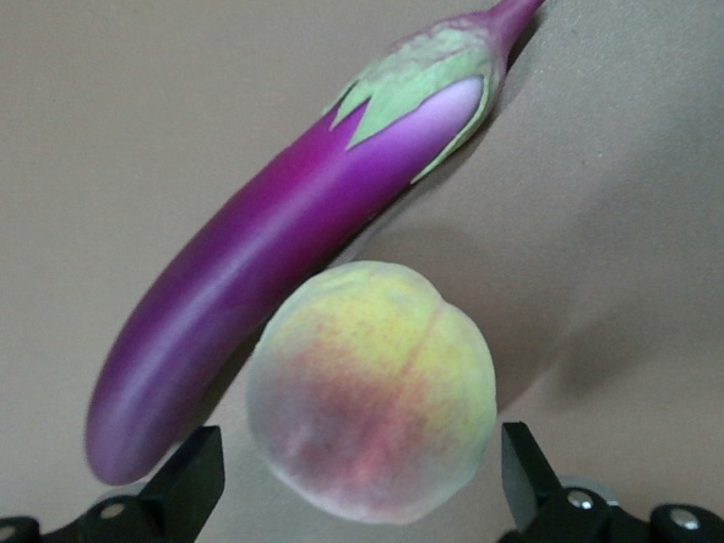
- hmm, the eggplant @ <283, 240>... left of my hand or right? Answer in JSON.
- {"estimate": "left"}
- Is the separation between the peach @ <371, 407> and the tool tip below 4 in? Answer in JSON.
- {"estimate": true}
